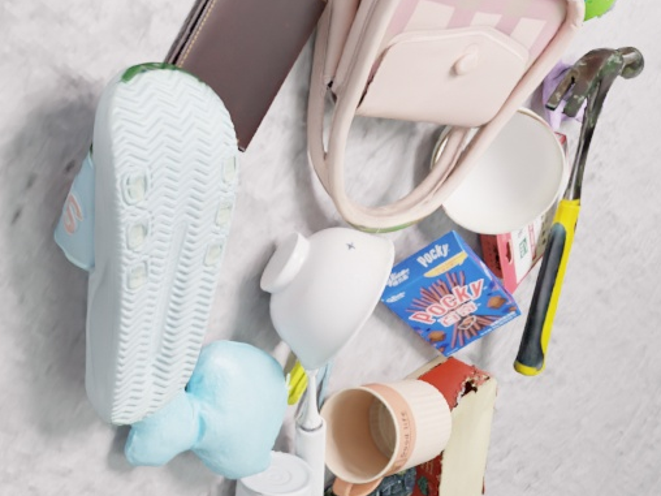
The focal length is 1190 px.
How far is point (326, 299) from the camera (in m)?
0.863
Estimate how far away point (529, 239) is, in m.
1.118
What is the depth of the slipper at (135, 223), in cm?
74.2
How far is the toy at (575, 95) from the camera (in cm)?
113.9
